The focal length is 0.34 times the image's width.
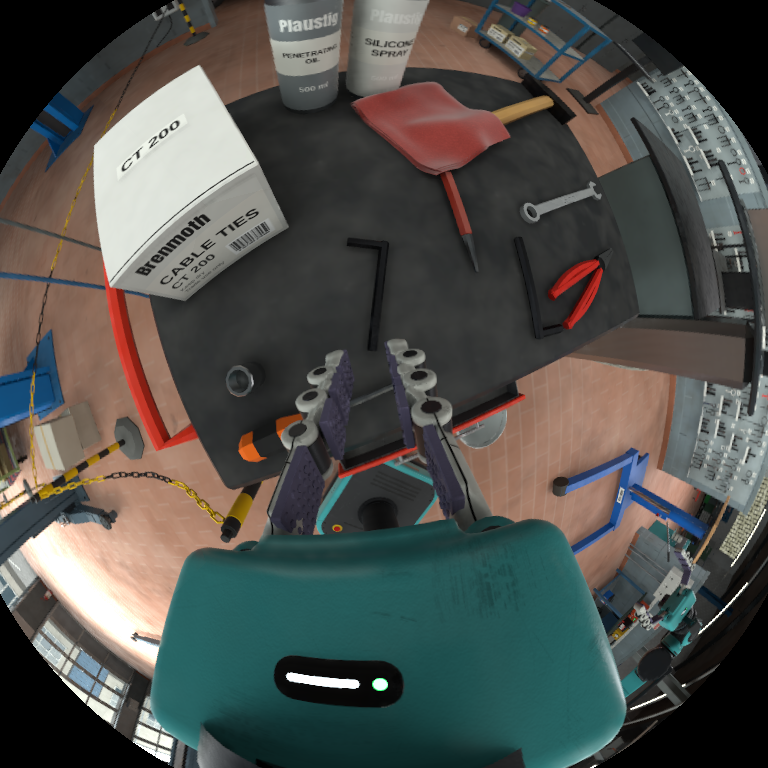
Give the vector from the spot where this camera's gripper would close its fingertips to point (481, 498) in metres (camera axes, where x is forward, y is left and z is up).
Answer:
(-0.084, -0.036, -0.037)

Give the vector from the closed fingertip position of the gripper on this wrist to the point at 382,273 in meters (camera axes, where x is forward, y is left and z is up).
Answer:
(0.077, -0.007, 0.096)

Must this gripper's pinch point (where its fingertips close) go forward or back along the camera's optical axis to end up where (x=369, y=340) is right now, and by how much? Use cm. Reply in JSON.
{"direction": "forward", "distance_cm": 8.9}

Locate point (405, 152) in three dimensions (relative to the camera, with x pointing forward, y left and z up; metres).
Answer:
(0.208, -0.023, 0.251)

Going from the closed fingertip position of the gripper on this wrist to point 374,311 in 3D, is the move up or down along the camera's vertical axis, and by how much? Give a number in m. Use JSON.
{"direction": "up", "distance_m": 0.060}

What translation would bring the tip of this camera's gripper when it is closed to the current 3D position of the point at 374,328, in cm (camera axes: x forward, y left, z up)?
(8.5, 0.0, 4.5)

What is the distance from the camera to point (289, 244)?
0.708 feet

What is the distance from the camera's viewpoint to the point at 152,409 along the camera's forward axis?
0.760ft

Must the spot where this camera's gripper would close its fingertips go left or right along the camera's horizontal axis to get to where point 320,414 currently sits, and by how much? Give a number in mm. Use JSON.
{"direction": "left", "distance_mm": 18}

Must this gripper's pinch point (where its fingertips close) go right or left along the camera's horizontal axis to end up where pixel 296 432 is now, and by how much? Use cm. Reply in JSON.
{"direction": "left", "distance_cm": 2.4}

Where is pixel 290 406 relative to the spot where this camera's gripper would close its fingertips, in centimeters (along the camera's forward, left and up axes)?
(9.4, 8.2, -2.7)

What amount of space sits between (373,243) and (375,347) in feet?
0.32

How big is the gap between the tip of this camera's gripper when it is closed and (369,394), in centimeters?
8.9

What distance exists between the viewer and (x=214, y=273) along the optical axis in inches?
7.89

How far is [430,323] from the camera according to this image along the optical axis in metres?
0.25

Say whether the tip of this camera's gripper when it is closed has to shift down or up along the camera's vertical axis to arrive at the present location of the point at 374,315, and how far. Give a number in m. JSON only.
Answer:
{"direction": "up", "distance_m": 0.057}

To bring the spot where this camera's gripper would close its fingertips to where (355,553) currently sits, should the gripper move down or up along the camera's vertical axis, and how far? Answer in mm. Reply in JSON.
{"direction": "down", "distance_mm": 36}

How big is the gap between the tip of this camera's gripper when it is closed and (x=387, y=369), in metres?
0.10
